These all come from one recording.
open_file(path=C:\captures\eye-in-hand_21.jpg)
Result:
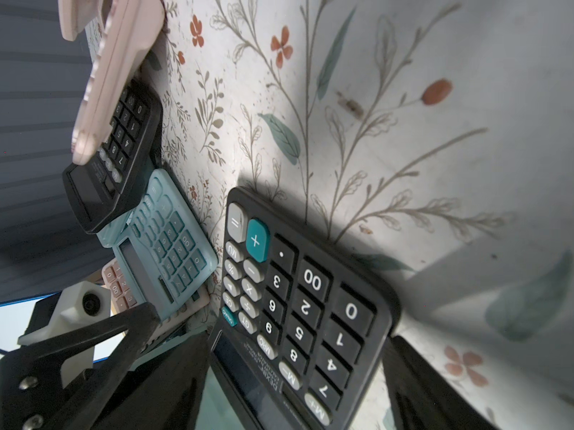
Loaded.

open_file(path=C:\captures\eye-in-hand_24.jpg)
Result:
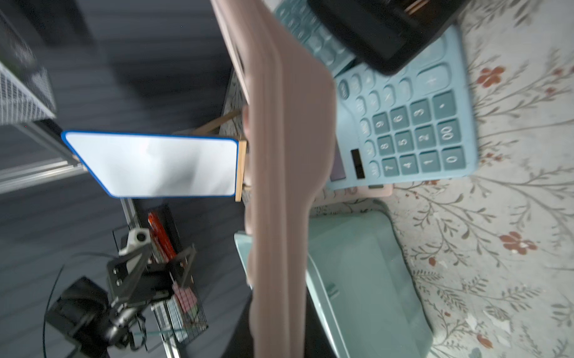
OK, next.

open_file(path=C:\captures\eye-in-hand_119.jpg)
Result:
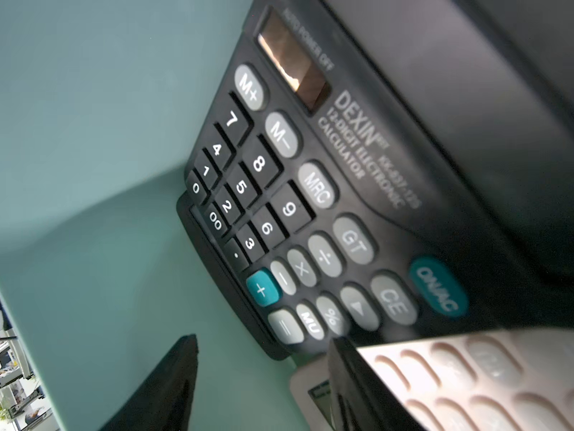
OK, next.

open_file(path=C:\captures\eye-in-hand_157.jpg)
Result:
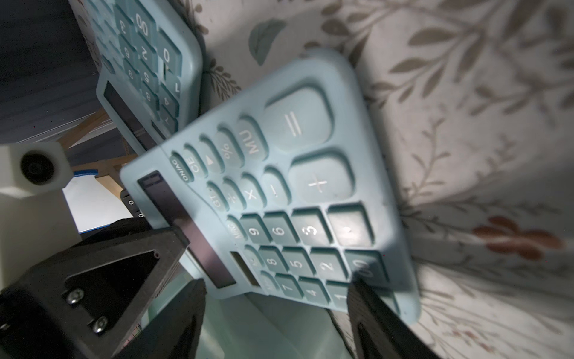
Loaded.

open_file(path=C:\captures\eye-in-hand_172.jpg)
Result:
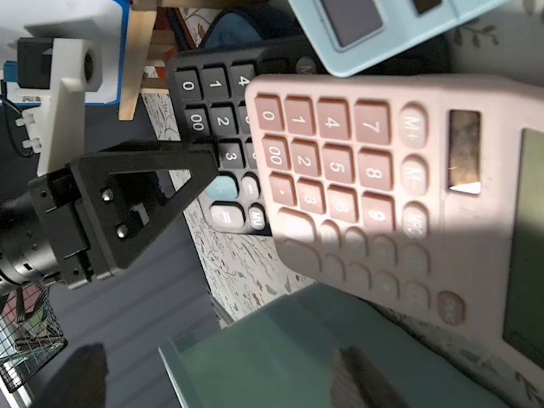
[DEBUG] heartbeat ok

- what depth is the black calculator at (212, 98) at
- About 0.217 meters.
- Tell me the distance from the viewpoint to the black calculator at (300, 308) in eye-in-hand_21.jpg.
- About 0.128 meters.
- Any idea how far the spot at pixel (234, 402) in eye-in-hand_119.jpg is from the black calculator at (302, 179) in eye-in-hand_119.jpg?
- About 0.127 meters.
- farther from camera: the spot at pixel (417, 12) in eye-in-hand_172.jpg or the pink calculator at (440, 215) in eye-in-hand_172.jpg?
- The pink calculator at (440, 215) in eye-in-hand_172.jpg.
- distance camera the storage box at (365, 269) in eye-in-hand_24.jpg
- About 0.225 meters.
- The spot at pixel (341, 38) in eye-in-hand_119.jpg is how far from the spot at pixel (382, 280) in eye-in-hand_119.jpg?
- About 0.066 meters.
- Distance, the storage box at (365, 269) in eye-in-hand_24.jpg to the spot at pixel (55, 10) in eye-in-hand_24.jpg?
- About 0.547 meters.
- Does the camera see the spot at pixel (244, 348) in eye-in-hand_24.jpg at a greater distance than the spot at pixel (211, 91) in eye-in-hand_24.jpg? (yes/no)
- No.
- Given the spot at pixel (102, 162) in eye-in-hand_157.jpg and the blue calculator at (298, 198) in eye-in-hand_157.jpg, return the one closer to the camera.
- The blue calculator at (298, 198) in eye-in-hand_157.jpg.
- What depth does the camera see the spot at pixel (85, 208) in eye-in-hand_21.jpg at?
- About 0.272 meters.
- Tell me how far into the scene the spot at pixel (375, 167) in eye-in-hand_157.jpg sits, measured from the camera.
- About 0.063 meters.
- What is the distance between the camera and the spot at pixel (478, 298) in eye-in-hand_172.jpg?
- About 0.195 meters.
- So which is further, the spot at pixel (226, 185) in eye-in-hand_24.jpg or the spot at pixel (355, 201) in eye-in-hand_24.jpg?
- The spot at pixel (226, 185) in eye-in-hand_24.jpg.
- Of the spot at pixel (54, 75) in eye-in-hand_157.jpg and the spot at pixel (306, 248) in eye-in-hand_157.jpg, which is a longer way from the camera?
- The spot at pixel (54, 75) in eye-in-hand_157.jpg.
